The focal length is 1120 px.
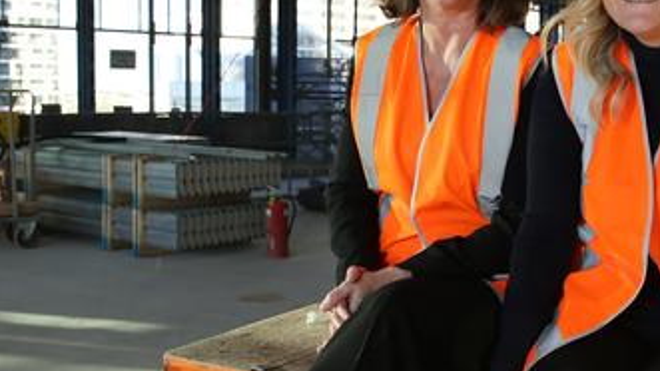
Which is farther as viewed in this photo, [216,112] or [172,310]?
[216,112]

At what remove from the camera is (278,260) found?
11.6m

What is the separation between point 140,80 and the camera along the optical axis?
22.5 m

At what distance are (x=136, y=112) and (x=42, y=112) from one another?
211 cm

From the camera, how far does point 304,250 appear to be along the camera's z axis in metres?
12.3

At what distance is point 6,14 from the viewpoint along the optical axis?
19.8 m

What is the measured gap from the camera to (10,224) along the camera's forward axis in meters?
12.5

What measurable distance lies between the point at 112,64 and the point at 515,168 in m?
19.4

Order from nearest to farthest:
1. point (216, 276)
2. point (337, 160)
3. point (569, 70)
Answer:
point (569, 70)
point (337, 160)
point (216, 276)

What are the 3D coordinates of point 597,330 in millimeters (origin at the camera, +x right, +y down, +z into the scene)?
(623, 338, 2556)

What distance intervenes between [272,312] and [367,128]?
5856 mm

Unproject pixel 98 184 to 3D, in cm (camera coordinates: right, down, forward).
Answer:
(-252, -1, 1251)

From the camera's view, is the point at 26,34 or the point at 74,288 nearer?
the point at 74,288

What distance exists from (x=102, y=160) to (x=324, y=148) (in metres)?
11.1

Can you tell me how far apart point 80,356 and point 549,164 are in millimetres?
5263

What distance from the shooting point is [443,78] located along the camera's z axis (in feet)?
10.8

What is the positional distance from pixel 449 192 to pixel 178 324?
5.54 metres

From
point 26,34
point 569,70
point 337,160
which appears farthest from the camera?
point 26,34

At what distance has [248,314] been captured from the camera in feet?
29.2

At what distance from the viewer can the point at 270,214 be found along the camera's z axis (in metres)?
12.0

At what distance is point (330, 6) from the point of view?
959 inches

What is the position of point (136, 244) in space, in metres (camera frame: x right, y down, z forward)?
(-1.98, 0.61, 11.70)

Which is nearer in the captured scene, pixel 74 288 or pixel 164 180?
pixel 74 288
